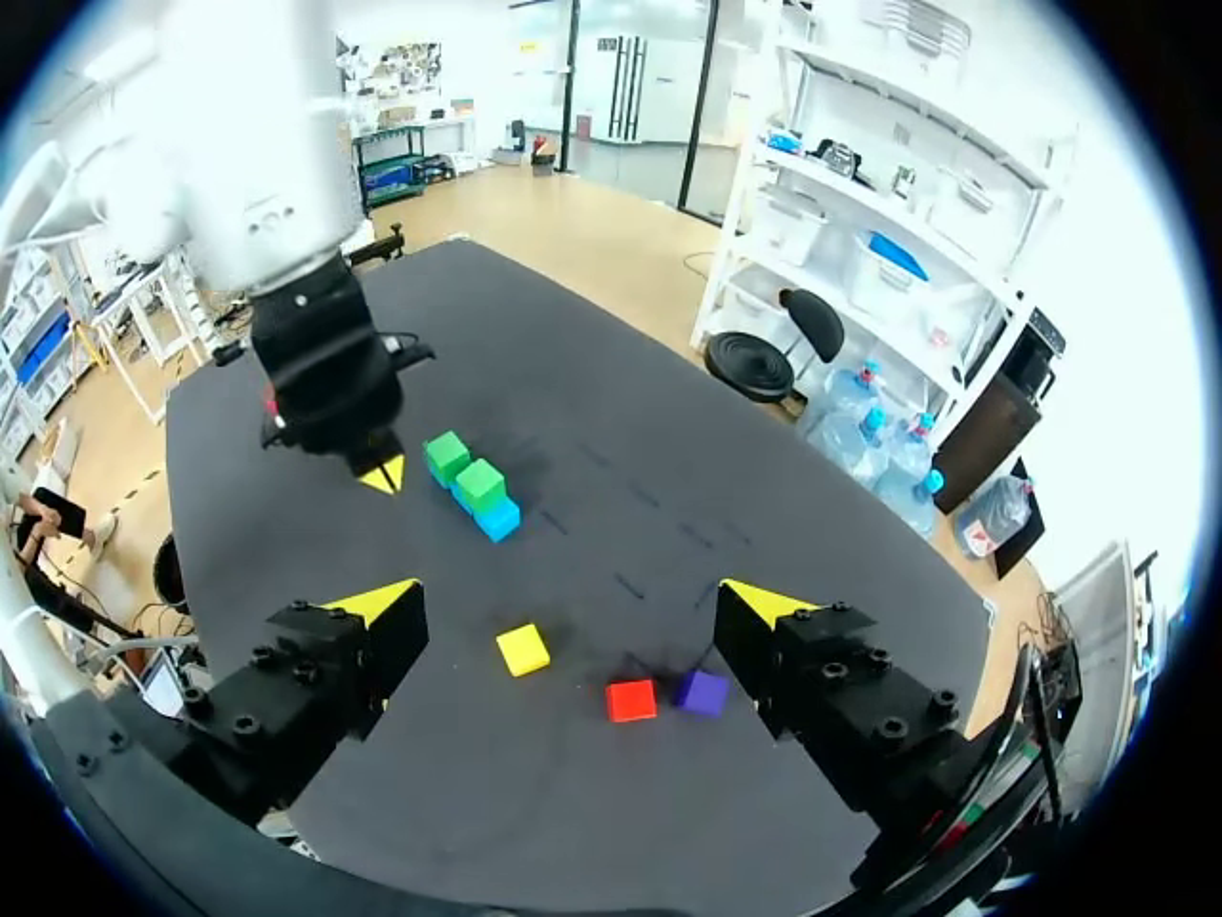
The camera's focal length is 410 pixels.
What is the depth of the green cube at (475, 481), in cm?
33.3
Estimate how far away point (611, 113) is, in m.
2.835
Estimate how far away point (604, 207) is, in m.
2.943
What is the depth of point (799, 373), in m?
1.226
